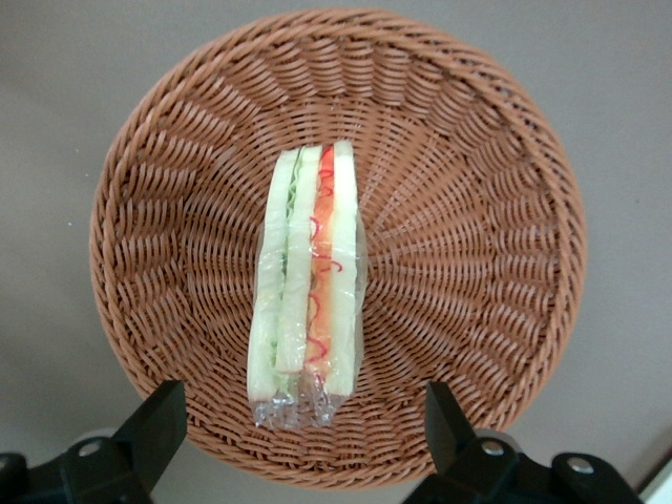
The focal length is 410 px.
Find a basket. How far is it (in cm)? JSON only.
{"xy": [473, 263], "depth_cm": 27.7}
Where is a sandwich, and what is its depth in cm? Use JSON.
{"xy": [306, 284], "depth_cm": 19.5}
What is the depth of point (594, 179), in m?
0.28
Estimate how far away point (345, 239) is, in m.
0.21
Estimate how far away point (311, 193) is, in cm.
22.5
